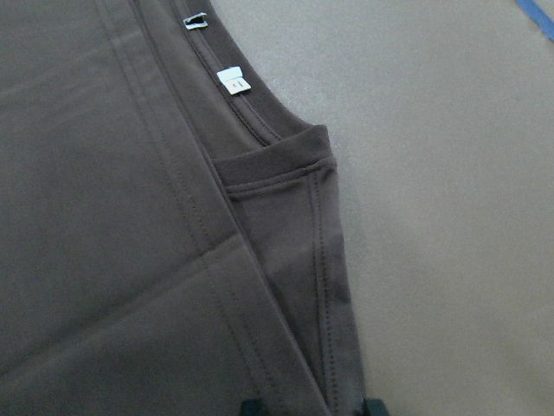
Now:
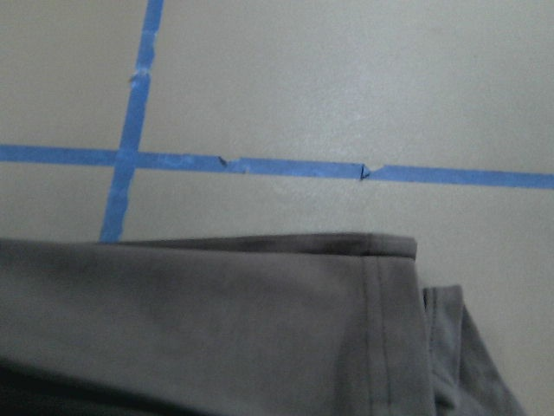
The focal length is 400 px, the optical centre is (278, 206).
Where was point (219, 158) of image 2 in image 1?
out of view
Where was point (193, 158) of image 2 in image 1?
out of view
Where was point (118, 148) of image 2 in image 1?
out of view
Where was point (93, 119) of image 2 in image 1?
out of view
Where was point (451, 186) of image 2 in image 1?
out of view
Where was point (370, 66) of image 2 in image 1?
out of view
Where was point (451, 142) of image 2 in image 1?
out of view
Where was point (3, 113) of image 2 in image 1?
out of view
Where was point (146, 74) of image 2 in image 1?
out of view
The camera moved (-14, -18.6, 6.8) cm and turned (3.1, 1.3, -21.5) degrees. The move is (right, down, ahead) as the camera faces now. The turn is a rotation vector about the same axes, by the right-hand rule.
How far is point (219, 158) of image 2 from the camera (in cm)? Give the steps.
In image 1: out of view, so can't triangulate
Depth by eye ≈ 21.5 cm
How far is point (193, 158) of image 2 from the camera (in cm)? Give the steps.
In image 1: out of view, so can't triangulate
Depth by eye ≈ 21.3 cm
